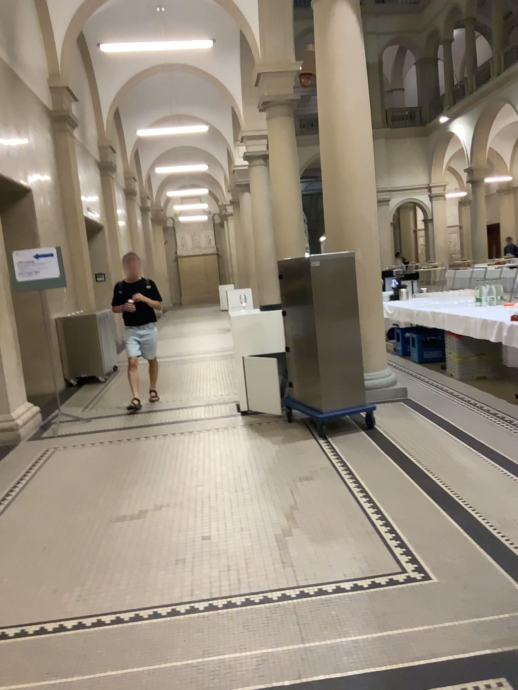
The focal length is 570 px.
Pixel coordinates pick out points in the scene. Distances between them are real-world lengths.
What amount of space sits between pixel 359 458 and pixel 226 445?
3.85 ft

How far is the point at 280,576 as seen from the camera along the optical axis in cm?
262

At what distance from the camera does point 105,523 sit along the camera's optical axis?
3385 millimetres

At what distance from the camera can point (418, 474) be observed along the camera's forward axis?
12.1 ft

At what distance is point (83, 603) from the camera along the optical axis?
2.55 meters

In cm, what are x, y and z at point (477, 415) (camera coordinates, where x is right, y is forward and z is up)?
(183, 479, -61)

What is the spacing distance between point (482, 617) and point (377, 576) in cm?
48

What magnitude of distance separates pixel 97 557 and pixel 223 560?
0.68m

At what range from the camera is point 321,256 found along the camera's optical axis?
15.3 ft

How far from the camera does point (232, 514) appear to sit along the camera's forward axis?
3350 mm

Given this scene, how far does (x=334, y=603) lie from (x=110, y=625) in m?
0.94

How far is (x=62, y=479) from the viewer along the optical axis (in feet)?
13.7

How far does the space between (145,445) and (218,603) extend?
2615 millimetres

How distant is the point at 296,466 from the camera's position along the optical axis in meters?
4.08

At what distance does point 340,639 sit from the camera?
2152mm

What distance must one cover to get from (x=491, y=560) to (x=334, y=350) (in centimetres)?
238

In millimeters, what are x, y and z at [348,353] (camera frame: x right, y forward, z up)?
(734, 4750, -85)

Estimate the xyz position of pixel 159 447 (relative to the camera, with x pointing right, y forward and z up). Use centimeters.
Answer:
(-85, 481, -88)
